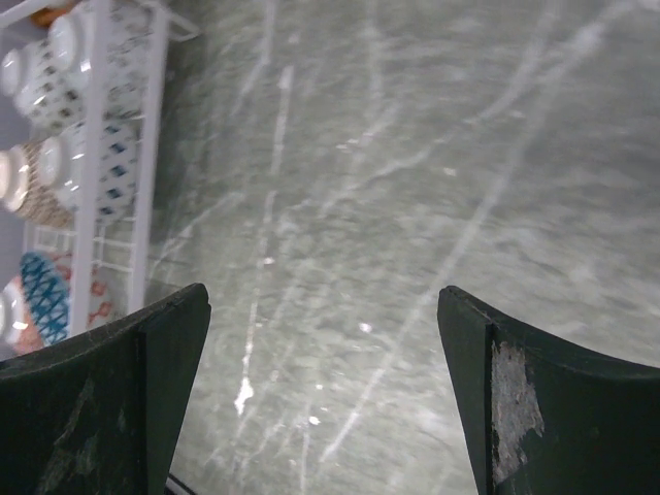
Find the depth of the spot at pixel (494, 417).
approx. 9.9 centimeters
From the camera's point of view, is the spot at pixel (376, 238) more than 72 centimeters away?
no
What's the camera's distance to the spot at pixel (265, 261)?
approx. 37.1 centimeters
What's the 3D distance the spot at pixel (383, 372) to the spot at pixel (547, 244)?
approx. 14.5 centimeters
What's the camera's distance to the spot at pixel (383, 372)?
approx. 30.2 centimeters
How far away does the spot at pixel (343, 252) sit from the point where this was shot?
approx. 32.5 centimeters
